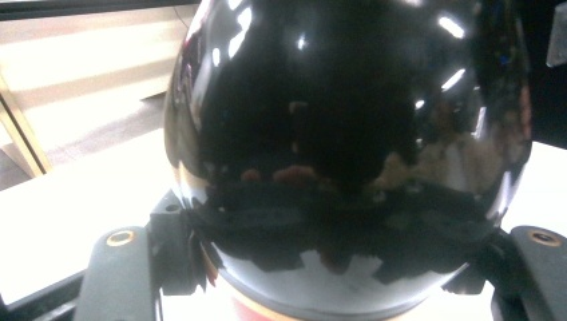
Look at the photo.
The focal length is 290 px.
1. In the actual world, the spot at pixel x=174, y=163 is how far from the bottle at x=348, y=134?
approximately 41 millimeters
2. Now find how far the spot at pixel x=491, y=265 is from the spot at pixel x=68, y=23.
approximately 1398 millimeters
3. Check: the bottle at x=348, y=134 nearer than 20 millimeters to camera?
no
4. depth from camera for the spot at pixel x=470, y=138
approximately 49 millimeters
5. the spot at pixel x=186, y=226 further from lens than the spot at pixel x=68, y=23
no
